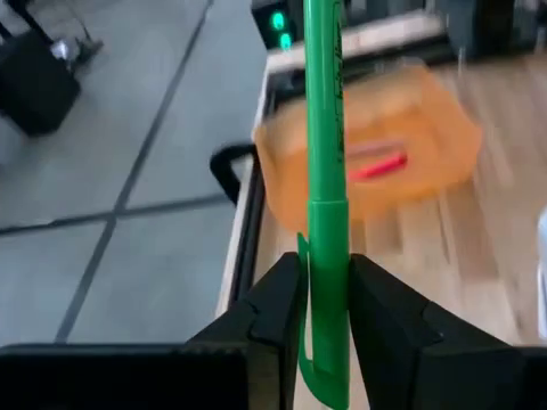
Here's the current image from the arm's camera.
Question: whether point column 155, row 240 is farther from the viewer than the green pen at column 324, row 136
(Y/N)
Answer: Y

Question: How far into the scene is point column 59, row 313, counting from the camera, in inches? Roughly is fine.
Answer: That's 69 in.

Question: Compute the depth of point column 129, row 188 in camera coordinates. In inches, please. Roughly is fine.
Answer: Maybe 85 in.

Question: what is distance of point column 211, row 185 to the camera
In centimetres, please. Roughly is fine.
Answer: Close to 192 cm.

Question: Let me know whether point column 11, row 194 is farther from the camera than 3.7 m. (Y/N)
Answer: N

